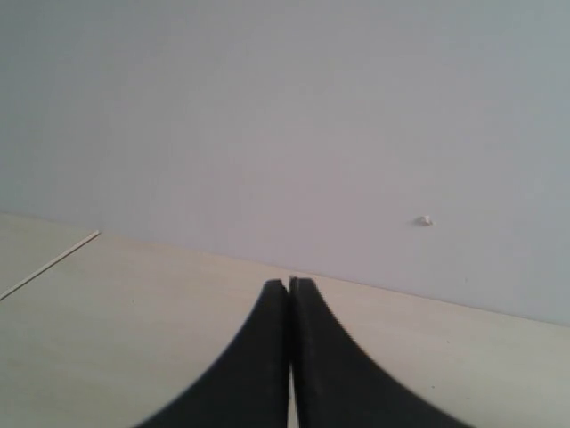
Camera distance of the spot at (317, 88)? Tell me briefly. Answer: 61.2 cm or so.
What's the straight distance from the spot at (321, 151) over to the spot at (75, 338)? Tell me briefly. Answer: Straight line: 39.3 cm.
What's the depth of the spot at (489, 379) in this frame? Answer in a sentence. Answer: It's 53.1 cm away.
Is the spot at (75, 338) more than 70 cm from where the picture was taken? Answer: no
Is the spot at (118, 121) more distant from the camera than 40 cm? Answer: yes
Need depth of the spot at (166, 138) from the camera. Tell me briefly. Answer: Close to 66.6 cm.
